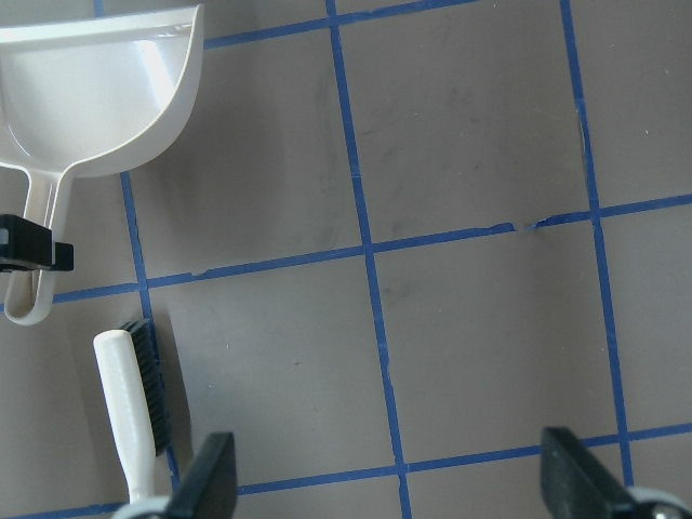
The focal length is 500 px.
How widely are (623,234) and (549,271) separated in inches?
3.33

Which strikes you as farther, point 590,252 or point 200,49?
point 590,252

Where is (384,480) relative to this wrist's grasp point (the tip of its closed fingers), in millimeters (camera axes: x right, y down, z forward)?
(24, 182, 379)

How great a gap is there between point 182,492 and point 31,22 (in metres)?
0.617

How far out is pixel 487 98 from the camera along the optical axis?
51.4cm

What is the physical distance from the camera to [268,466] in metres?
0.542

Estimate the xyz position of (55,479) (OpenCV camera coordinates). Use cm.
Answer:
(-32.9, 24.8, 55.1)

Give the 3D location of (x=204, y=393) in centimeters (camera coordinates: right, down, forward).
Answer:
(-15.9, 14.8, 54.0)

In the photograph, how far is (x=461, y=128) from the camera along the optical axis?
51.6 centimetres

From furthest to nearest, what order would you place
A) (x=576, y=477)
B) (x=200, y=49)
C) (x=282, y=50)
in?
(x=282, y=50) → (x=200, y=49) → (x=576, y=477)

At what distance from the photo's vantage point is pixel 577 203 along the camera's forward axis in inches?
20.34

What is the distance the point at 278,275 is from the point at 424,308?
158mm

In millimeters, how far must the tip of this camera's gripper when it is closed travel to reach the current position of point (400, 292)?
370

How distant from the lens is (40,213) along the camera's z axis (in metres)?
0.413

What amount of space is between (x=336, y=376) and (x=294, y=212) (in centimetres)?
18.1

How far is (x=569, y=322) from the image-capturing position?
523 mm

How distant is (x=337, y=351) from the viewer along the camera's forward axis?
1.748 feet

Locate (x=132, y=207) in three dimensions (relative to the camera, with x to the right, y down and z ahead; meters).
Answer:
(-0.234, -0.052, 0.532)

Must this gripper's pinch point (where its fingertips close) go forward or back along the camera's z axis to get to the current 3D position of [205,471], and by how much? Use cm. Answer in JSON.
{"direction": "back", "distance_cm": 3.9}

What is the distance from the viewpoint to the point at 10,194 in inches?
21.12

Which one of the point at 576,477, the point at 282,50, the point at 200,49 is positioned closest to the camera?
the point at 576,477

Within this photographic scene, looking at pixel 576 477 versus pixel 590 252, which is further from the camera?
pixel 590 252

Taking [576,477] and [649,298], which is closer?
[576,477]

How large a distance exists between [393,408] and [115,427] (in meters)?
0.280

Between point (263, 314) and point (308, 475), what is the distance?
18.2 cm

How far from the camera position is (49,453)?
0.550m

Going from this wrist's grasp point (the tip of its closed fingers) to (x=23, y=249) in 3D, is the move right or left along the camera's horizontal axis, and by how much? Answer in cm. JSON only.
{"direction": "left", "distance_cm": 23.4}
